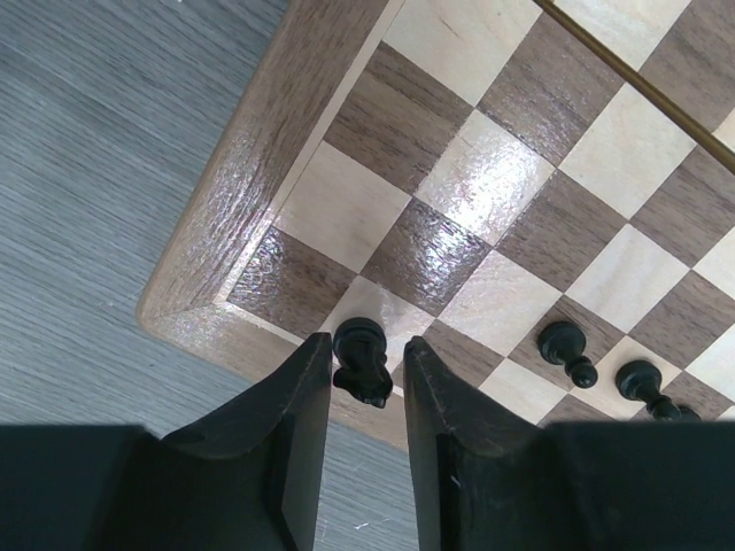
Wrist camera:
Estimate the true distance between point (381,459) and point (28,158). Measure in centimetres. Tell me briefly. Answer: The Euclidean distance from point (381,459) to point (28,158) measures 18.1cm.
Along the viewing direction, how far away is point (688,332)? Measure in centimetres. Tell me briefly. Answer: Looking through the camera, point (688,332) is about 17.1cm away.
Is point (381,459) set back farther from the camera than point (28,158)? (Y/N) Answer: Y
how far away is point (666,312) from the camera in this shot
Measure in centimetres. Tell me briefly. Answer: Along the camera's viewing axis, point (666,312) is 16.7cm out.
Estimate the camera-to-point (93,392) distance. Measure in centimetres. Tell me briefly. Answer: Point (93,392) appears at a camera distance of 20.2cm.
